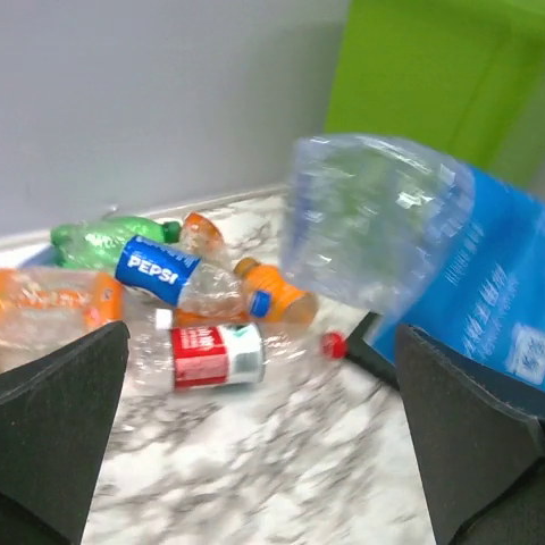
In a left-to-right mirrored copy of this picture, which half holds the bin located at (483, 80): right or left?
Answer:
Left.
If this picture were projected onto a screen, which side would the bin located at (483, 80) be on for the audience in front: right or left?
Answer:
Right.
